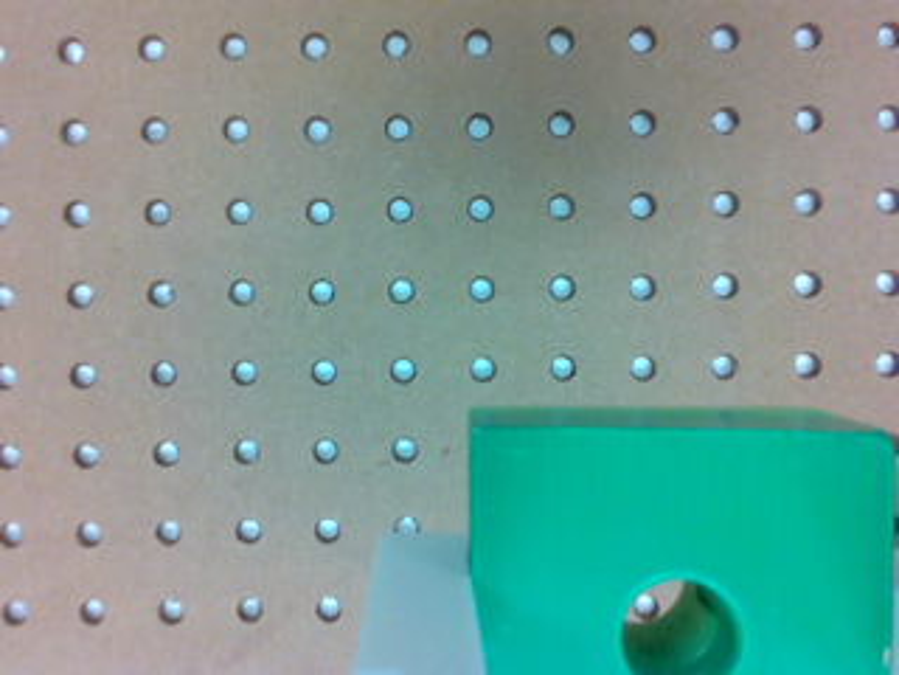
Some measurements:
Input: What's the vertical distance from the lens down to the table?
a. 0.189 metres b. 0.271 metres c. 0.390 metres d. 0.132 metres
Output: b
